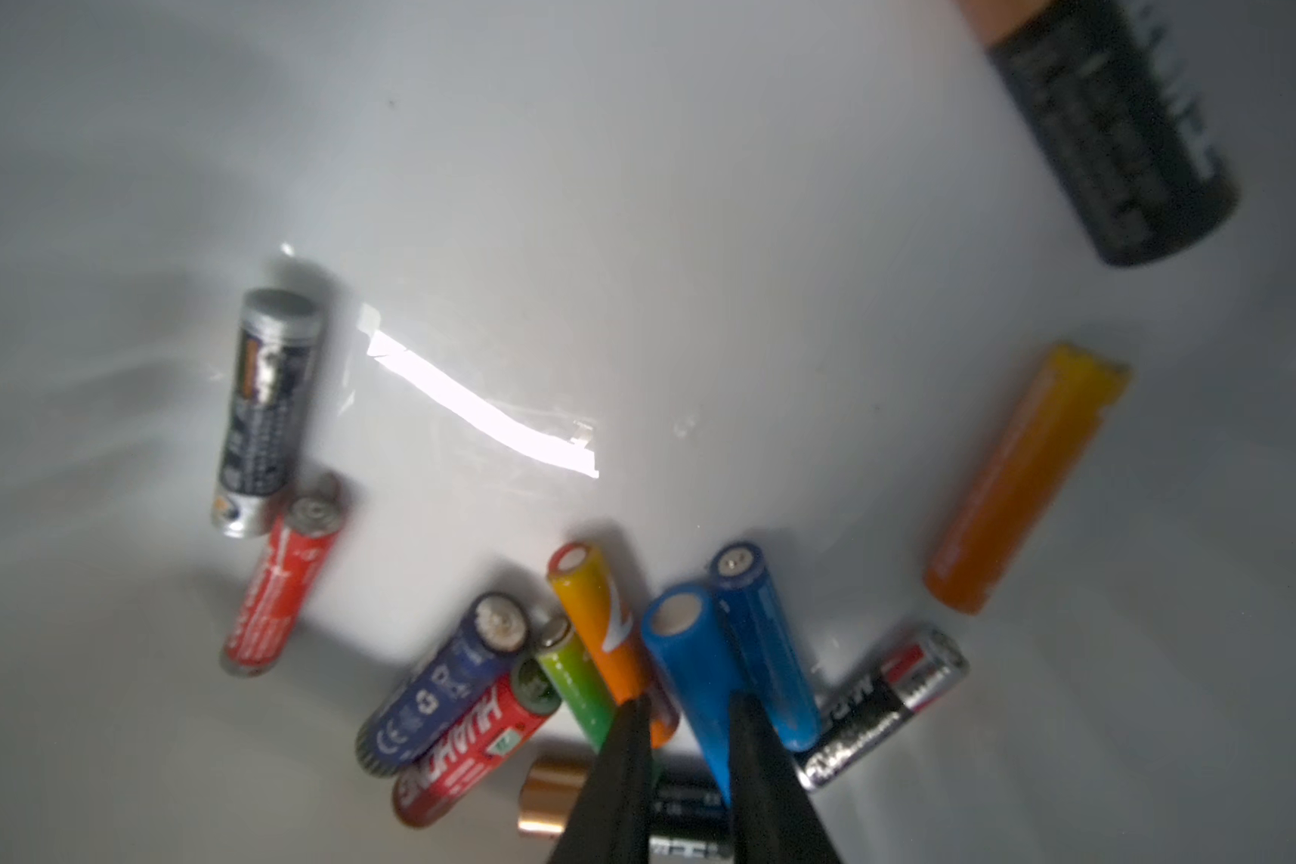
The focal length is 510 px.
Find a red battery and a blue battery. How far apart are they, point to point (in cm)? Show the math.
Red battery: pixel (515, 704), depth: about 10.0 cm
Blue battery: pixel (747, 597), depth: about 9.2 cm
Offset across the image: about 5.0 cm
Depth offset = 10.0 - 9.2 = 0.8 cm
Total distance = sqrt(offset across the image^2 + depth offset^2) = sqrt(5.0^2 + 0.8^2) = 5.1 cm
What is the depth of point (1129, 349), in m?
0.077
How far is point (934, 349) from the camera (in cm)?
7.9
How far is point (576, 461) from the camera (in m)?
0.091
